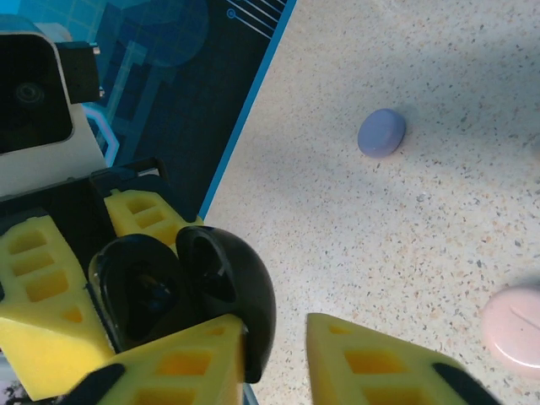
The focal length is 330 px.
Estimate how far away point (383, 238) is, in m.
0.30
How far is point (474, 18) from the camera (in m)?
0.28
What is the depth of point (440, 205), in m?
0.26
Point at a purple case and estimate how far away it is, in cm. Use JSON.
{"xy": [381, 132], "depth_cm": 31.0}
